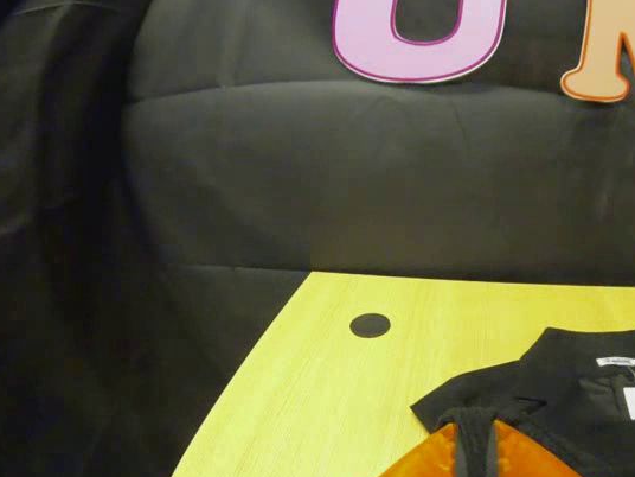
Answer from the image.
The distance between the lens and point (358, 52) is 49 centimetres.
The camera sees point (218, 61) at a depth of 57 centimetres.
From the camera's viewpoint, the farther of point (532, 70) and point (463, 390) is point (532, 70).
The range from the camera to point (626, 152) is 39 centimetres.
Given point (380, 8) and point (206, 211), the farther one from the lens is point (206, 211).
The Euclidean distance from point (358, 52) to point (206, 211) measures 39 centimetres.
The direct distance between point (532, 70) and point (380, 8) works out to 24 centimetres.
